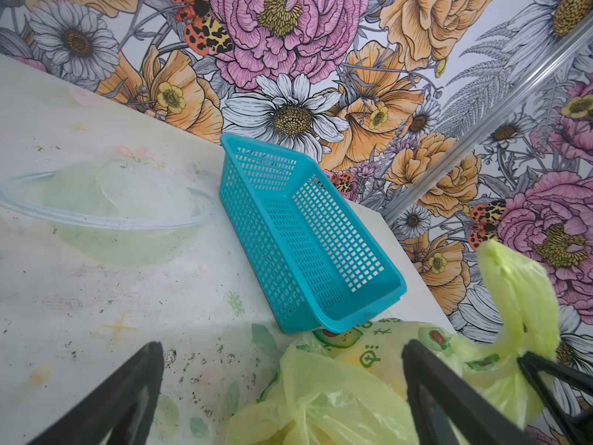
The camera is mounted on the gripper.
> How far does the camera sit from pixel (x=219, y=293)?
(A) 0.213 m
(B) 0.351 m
(B)
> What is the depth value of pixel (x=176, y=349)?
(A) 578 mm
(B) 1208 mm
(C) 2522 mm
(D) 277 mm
(D)
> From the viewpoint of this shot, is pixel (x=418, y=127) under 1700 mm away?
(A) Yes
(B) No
(A)
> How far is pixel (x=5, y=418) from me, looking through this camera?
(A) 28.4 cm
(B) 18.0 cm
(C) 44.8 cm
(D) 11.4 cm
(B)
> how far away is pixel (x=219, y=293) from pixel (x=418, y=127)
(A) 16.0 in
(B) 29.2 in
(B)
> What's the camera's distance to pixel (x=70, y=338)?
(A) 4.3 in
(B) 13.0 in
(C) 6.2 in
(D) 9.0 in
(D)
